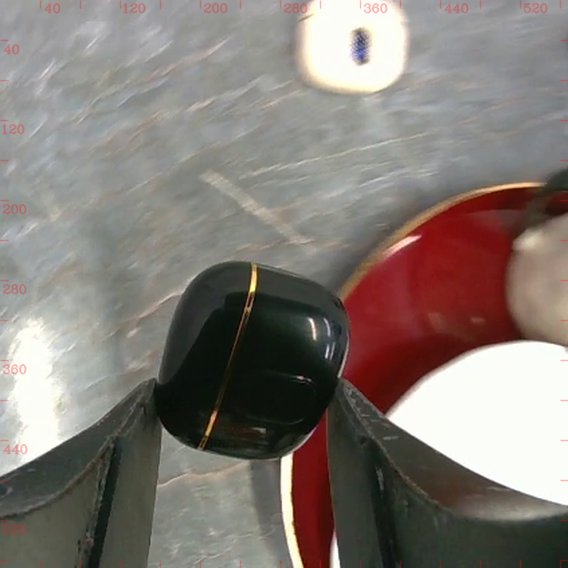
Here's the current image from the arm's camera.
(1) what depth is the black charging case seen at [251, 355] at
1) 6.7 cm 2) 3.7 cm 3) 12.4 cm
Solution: 3)
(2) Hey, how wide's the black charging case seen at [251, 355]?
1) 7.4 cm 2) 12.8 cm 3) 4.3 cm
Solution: 3)
